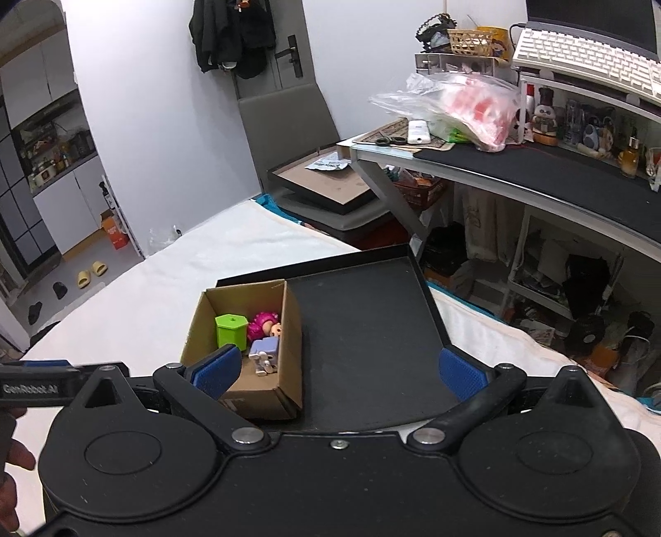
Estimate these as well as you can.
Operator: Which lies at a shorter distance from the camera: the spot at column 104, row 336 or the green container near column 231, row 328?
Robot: The green container near column 231, row 328
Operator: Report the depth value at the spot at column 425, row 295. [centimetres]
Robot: 53.8 centimetres
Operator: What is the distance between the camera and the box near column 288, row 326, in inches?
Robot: 17.4 inches
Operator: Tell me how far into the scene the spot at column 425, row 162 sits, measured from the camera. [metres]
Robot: 0.480 metres
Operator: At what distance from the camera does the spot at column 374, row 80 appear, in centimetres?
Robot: 95.1 centimetres
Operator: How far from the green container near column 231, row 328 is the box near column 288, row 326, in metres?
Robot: 0.095 metres
